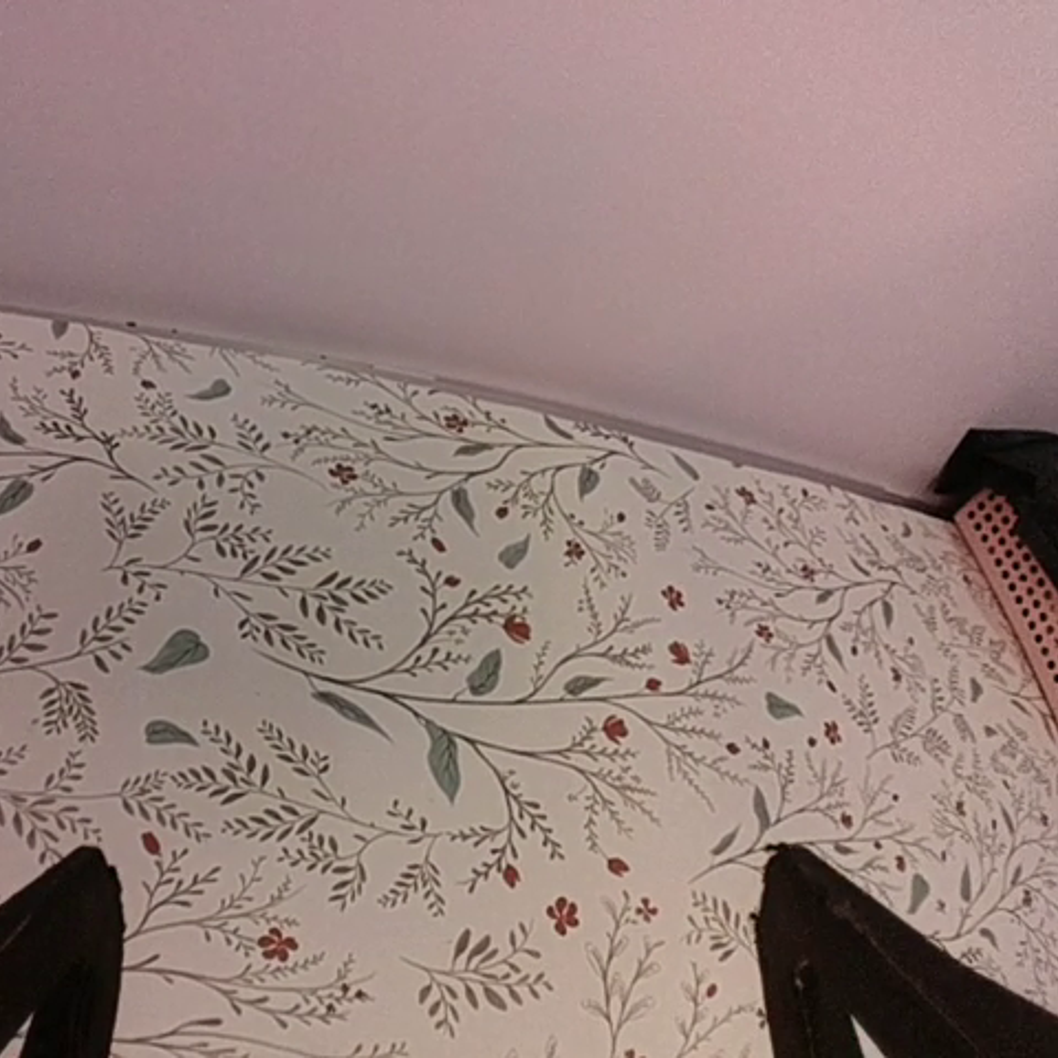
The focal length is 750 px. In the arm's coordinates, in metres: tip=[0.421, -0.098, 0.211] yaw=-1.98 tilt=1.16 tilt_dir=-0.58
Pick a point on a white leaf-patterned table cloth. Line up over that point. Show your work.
White leaf-patterned table cloth: at (433, 699)
Spot straight below the gripper: (247, 978)
Offset right in the image ≈ 0.075 m
Offset up in the image ≈ 0.136 m
Image right, in the arm's axes = (cos(yaw), sin(yaw)) = (cos(-1.98), sin(-1.98)) = (-0.398, -0.917)
Image up, in the arm's axes = (-sin(yaw), cos(yaw)) = (0.917, -0.398)
Move = offset right × image right + offset up × image up = 0.075 × (-0.398, -0.917) + 0.136 × (0.917, -0.398) = (0.095, -0.123) m
New position = tip + move = (0.421, -0.098) + (0.095, -0.123) = (0.516, -0.221) m
Length of the move = √(0.095² + (-0.123)²) = 0.155 m
Lined up before the move (within 0.02 m)? 0.155 ≥ 0.02, so no
